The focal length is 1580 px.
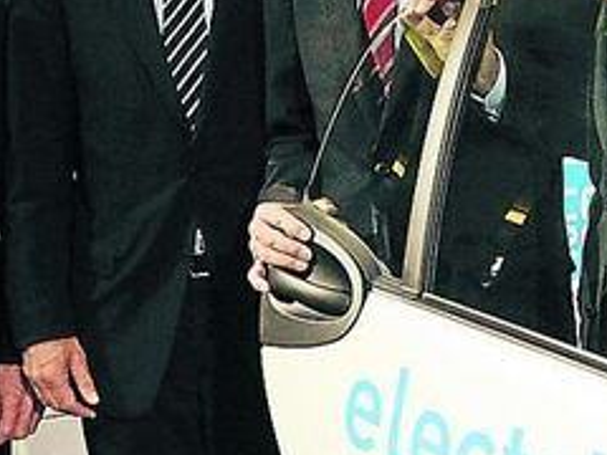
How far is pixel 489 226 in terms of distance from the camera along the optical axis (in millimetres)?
1788

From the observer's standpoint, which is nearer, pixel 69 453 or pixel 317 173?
pixel 317 173

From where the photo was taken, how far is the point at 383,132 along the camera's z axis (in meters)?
2.01

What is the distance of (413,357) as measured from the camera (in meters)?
1.80

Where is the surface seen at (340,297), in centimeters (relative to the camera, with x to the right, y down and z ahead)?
(5, 9, 197)

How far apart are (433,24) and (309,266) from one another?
0.35 meters

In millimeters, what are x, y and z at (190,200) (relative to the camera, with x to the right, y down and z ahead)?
(-182, -44, 2642)

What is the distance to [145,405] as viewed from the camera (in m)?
2.68

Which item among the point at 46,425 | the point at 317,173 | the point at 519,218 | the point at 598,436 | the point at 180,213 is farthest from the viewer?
the point at 46,425

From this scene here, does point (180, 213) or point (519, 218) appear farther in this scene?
point (180, 213)

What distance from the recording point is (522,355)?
1632 mm

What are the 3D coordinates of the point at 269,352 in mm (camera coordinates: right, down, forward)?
(-44, 166, 2125)

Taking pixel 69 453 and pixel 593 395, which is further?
pixel 69 453

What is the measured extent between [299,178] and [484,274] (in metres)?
0.70

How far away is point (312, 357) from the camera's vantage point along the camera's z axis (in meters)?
2.01

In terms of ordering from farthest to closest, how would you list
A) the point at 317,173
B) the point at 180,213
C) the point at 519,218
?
1. the point at 180,213
2. the point at 317,173
3. the point at 519,218

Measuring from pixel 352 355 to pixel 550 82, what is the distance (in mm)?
408

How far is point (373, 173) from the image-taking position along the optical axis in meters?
2.00

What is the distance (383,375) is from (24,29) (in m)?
1.11

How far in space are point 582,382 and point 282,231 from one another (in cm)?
65

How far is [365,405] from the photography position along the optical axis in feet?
6.14

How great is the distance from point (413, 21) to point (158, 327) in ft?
2.73

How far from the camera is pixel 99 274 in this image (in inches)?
106
